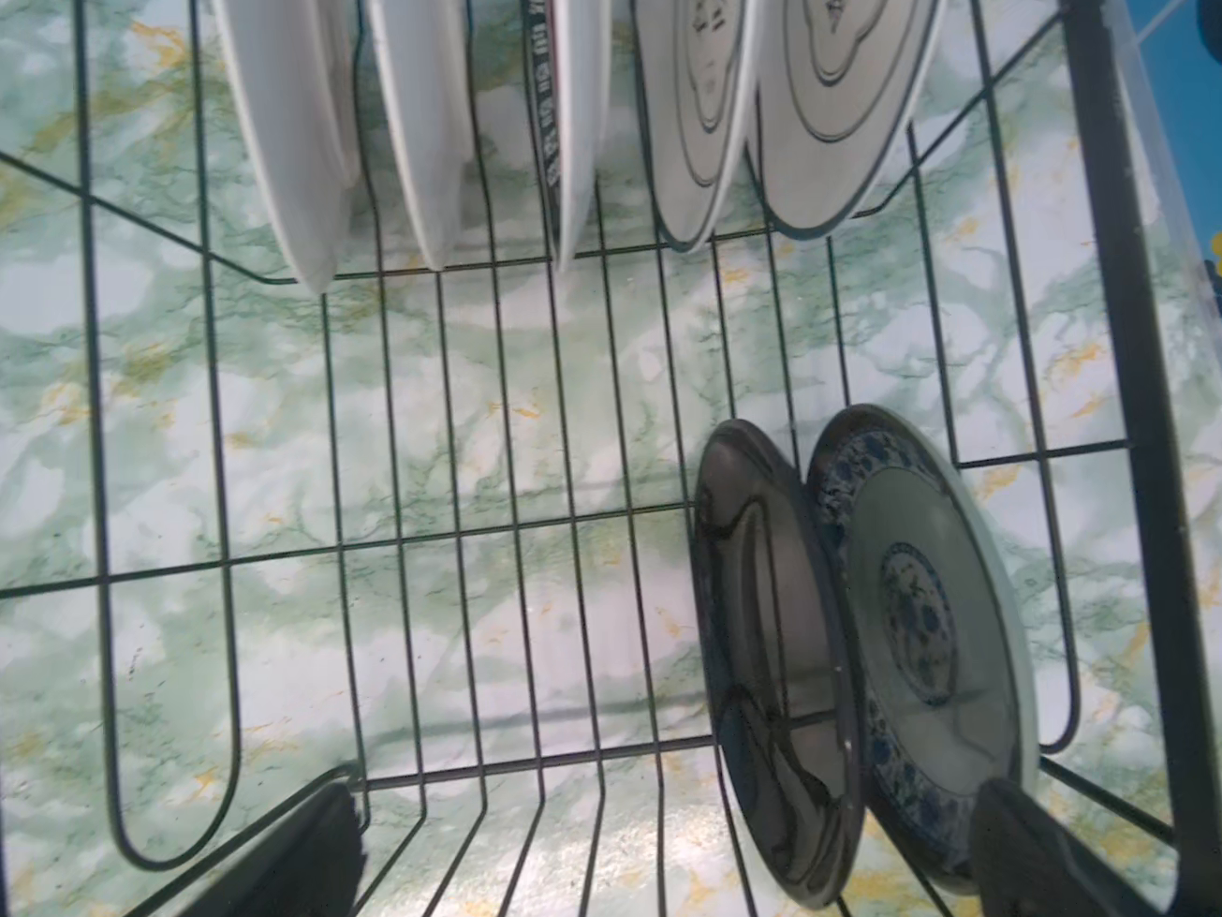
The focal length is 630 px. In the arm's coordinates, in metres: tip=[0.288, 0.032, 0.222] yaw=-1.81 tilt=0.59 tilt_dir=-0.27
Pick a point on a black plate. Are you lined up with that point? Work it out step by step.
Black plate: at (774, 659)
Spot straight below the gripper: (641, 631)
Offset right in the image ≈ 0.043 m
Offset up in the image ≈ 0.004 m
Image right, in the arm's axes = (cos(yaw), sin(yaw)) = (cos(-1.81), sin(-1.81)) = (-0.237, -0.972)
Image up, in the arm's axes = (-sin(yaw), cos(yaw)) = (0.972, -0.237)
Move = offset right × image right + offset up × image up = 0.043 × (-0.237, -0.972) + 0.004 × (0.972, -0.237) = (-0.006, -0.043) m
Goal = tip + move = (0.288, 0.032) + (-0.006, -0.043) = (0.282, -0.011) m
Length of the move = √((-0.006)² + (-0.043)²) = 0.043 m
Lined up (within 0.02 m)? 0.043 ≥ 0.02, so no
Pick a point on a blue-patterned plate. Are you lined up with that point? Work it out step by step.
Blue-patterned plate: at (930, 631)
Spot straight below the gripper: (641, 631)
Offset right in the image ≈ 0.090 m
Offset up in the image ≈ 0.014 m
Image right, in the arm's axes = (cos(yaw), sin(yaw)) = (cos(-1.81), sin(-1.81)) = (-0.237, -0.972)
Image up, in the arm's axes = (-sin(yaw), cos(yaw)) = (0.972, -0.237)
Move = offset right × image right + offset up × image up = 0.090 × (-0.237, -0.972) + 0.014 × (0.972, -0.237) = (-0.008, -0.091) m
Goal = tip + move = (0.288, 0.032) + (-0.008, -0.091) = (0.280, -0.059) m
Length of the move = √((-0.008)² + (-0.091)²) = 0.091 m
Lined up (within 0.02 m)? 0.091 ≥ 0.02, so no
